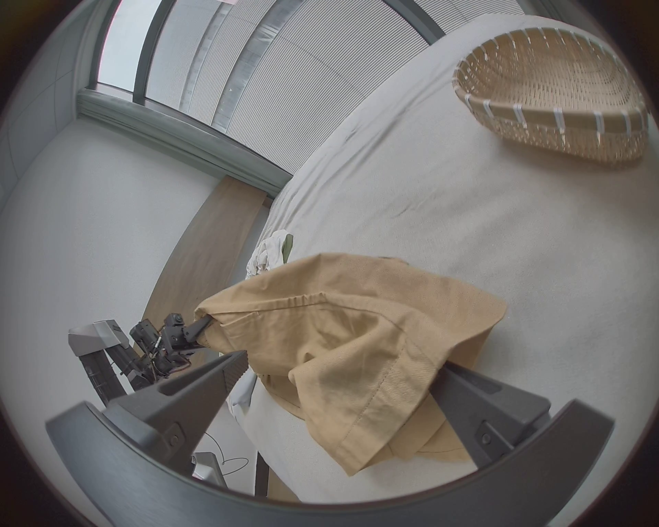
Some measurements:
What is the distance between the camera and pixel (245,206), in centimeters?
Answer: About 125.2 cm
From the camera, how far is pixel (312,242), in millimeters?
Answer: About 445 mm
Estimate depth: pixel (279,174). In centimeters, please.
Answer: About 126.8 cm
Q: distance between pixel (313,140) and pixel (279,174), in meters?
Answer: About 0.373 m
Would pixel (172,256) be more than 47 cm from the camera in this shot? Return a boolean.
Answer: True
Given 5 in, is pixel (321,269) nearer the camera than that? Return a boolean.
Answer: False
